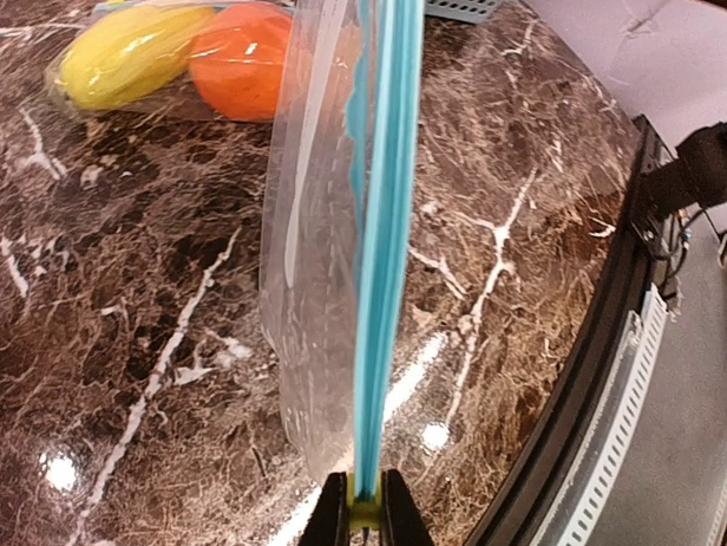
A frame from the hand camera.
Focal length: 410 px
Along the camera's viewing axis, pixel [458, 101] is 334 millimetres out.
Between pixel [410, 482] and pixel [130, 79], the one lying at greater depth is pixel [410, 482].
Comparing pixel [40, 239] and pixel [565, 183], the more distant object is pixel [565, 183].
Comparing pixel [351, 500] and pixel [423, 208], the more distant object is pixel [423, 208].
